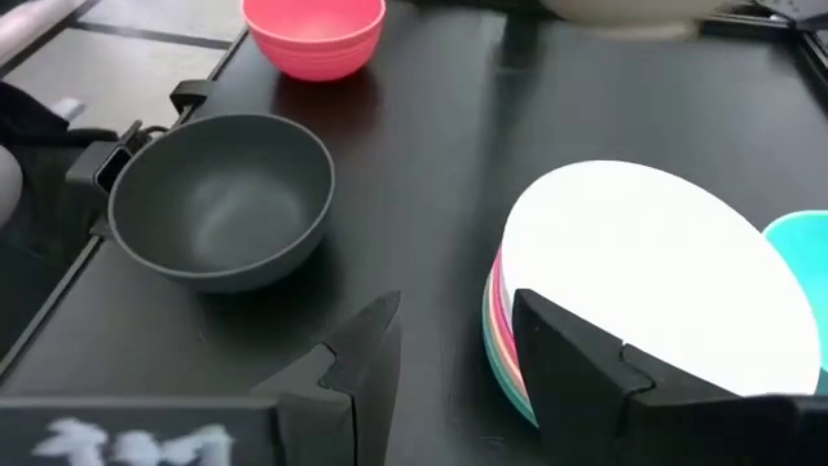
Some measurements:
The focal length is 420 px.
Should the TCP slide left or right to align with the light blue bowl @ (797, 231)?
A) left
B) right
B
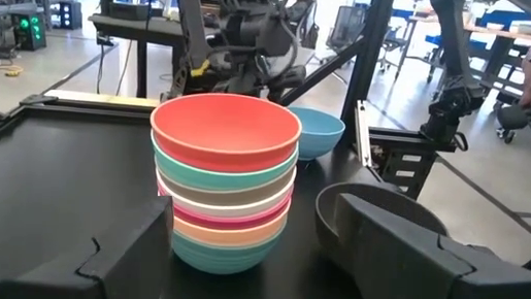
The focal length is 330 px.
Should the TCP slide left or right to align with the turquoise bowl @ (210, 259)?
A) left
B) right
A
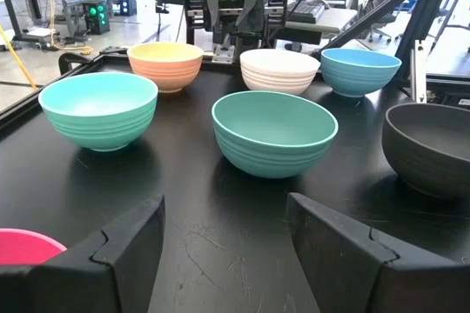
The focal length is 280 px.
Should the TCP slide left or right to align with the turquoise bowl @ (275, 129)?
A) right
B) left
A
